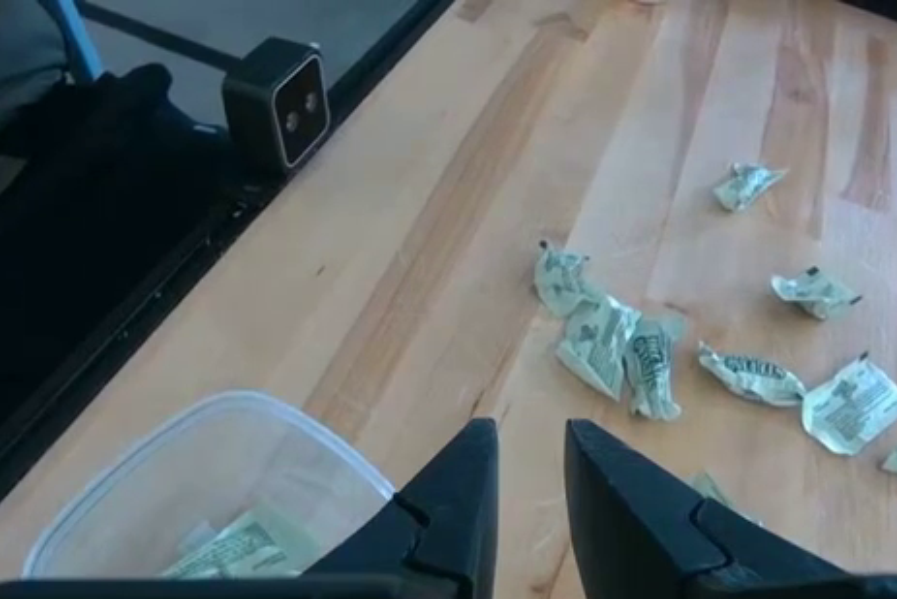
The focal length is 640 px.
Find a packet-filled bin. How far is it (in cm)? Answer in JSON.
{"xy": [241, 493], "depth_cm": 22.4}
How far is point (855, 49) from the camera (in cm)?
49.9
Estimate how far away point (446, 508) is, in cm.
7.3
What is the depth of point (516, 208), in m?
0.333
